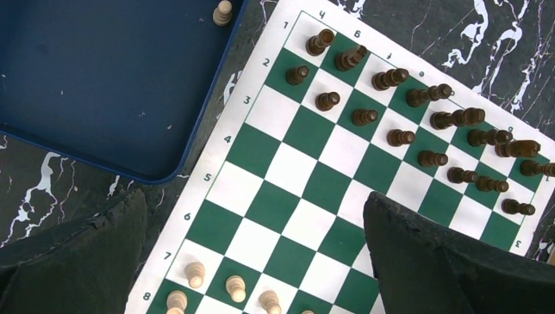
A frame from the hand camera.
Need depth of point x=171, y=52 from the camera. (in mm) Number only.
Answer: 302
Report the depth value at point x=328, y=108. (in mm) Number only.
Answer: 329
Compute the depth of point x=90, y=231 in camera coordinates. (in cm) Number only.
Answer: 9.8
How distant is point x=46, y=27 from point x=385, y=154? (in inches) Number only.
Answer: 12.0
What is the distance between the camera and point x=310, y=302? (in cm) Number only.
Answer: 33.6
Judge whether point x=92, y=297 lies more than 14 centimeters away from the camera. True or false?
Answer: False.
